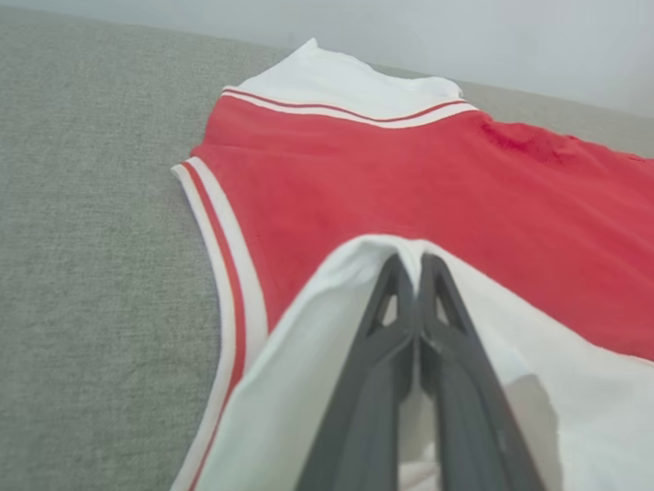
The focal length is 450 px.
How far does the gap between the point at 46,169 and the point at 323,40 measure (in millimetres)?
387

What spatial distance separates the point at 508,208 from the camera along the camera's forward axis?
24.0 cm

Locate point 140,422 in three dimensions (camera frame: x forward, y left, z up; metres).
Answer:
(0.140, 0.055, -0.053)

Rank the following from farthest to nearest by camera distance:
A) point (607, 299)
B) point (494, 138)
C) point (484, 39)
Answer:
point (484, 39) → point (494, 138) → point (607, 299)

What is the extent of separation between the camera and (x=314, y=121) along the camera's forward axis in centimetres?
25.3

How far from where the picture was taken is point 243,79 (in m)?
0.282

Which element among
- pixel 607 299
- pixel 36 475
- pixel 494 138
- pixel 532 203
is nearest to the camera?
pixel 36 475

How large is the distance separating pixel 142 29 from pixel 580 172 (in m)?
0.308

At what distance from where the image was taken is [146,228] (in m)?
0.185

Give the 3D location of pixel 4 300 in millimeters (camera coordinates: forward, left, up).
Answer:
(156, 103, -18)

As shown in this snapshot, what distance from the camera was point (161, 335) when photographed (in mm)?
158

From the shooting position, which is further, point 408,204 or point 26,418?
point 408,204

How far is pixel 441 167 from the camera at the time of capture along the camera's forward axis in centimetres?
25.1

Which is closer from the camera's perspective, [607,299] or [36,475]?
[36,475]

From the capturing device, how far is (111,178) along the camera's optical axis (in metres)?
0.201

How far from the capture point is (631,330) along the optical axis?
0.199 meters

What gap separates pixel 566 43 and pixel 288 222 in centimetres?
54.4

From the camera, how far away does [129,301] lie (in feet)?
0.537

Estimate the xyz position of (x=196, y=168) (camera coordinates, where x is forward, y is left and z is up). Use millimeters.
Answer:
(212, 58, 35)

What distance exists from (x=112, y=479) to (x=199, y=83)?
0.689 ft

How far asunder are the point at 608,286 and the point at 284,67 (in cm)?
23.7

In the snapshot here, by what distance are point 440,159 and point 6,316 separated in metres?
0.210

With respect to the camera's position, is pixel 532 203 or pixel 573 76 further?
pixel 573 76
